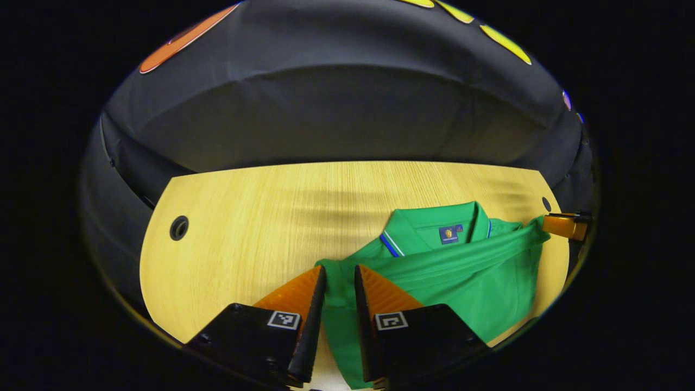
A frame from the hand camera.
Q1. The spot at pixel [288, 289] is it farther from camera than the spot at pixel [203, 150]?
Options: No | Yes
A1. No

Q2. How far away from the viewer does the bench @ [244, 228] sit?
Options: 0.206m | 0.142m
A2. 0.206m

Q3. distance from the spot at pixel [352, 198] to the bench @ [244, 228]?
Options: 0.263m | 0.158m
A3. 0.158m

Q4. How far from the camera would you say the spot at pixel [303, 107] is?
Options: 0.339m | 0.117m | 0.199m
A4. 0.199m

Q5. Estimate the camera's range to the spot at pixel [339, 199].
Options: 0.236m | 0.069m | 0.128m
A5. 0.236m

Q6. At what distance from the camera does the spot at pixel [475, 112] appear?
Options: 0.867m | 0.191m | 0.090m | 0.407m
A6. 0.191m

